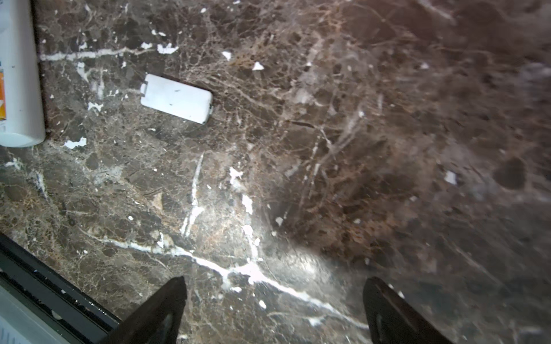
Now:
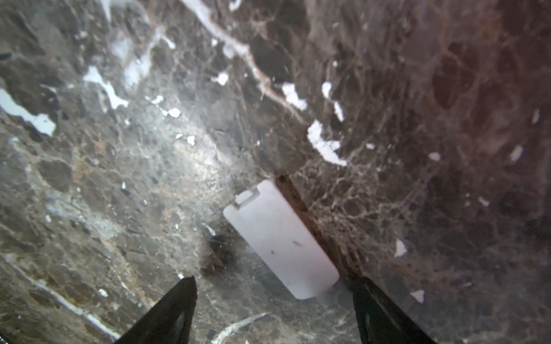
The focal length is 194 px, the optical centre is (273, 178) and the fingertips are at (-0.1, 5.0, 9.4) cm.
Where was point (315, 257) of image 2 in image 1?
[191, 91]
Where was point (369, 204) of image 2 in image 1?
[198, 51]
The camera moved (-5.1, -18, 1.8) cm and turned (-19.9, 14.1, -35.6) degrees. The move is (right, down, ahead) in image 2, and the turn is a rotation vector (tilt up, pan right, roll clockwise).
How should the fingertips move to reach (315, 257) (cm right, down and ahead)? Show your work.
Match in image 1: (191, 91)
Lens distortion: small
Corrected for the turn = (191, 91) rotated by (19.9, -14.1, 35.6) degrees = (220, -98)
Disparity in y = -98 - 257 = -355 px
Pixels from centre = -98 - 178 = -276 px
Depth = (focal length * move down - pixels from centre * move ahead) / disparity = (194 * (-18) - (-276) * 1.8) / (-355) = (-3492 - (-496.8)) / (-355) = -2995.2 / (-355) = 8.4 cm
Right of the camera ≈ 1.8 cm
Down from the camera ≈ 3.2 cm
Offset = (right, down, depth) - fingertips = (1.8, 3.2, 8.4) - (-0.1, 5.0, 9.4) = (1.9, -1.8, -1.0) cm
Between the fingers? no
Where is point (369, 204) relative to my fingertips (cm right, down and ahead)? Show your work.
Match in image 1: (198, 51)
Lens distortion: small
Corrected for the turn = (198, 51) rotated by (19.9, -14.1, 35.6) degrees = (264, -157)
Disparity in y = -157 - 204 = -361 px
Pixels from centre = -157 - 178 = -335 px
Depth = (focal length * move down - pixels from centre * move ahead) / disparity = (194 * (-18) - (-335) * 1.8) / (-361) = (-3492 - (-603)) / (-361) = -2889 / (-361) = 8.0 cm
Right of the camera = (x - centre x) * depth / focal length = (369 - 273) * 8.0 / 194 = 4.0 cm
Down from the camera = (y - centre y) * depth / focal length = (204 - 178) * 8.0 / 194 = 1.1 cm
Offset = (right, down, depth) - fingertips = (4.0, 1.1, 8.0) - (-0.1, 5.0, 9.4) = (4.1, -3.9, -1.4) cm
Between the fingers? no
